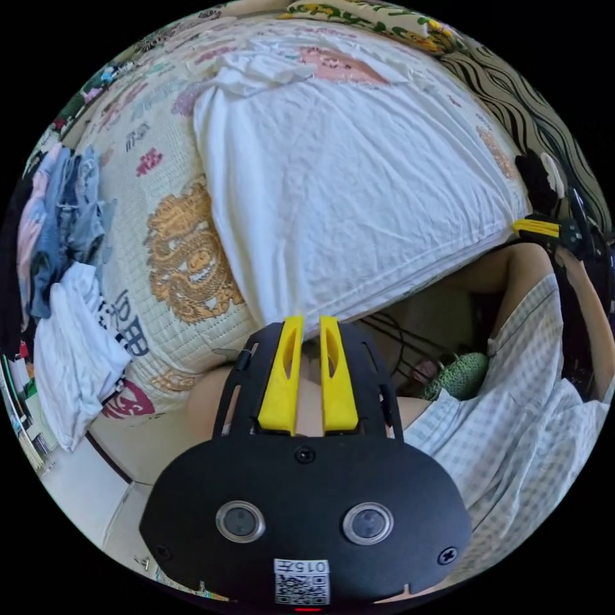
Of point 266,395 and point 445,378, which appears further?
point 445,378

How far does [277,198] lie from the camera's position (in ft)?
0.515

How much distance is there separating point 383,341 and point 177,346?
811mm

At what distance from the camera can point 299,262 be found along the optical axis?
0.169 meters

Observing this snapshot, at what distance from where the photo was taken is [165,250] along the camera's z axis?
15.1cm

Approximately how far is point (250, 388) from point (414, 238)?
0.221 meters

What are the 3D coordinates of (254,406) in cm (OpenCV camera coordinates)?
(-2.2, 3.7, 6.4)

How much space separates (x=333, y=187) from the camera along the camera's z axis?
0.529ft

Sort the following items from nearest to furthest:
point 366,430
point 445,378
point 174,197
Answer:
point 366,430, point 174,197, point 445,378

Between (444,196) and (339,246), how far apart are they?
18.2 cm

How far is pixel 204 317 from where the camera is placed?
0.544ft

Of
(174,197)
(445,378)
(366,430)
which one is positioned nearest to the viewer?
(366,430)

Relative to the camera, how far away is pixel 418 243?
0.602 feet

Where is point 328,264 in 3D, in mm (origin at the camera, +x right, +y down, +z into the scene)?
(20, -49, 174)

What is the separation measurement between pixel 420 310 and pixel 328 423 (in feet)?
2.891

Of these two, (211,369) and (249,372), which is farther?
(211,369)

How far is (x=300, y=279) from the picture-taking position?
173mm

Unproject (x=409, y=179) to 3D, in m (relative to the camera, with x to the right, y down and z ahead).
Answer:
(0.124, -0.167, 0.165)

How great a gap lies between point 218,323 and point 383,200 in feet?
0.730

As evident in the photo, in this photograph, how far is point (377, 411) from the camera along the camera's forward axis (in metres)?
0.063

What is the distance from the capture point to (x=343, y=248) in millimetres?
173

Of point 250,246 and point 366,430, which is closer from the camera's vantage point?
point 366,430

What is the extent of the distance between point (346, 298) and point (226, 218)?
0.150m
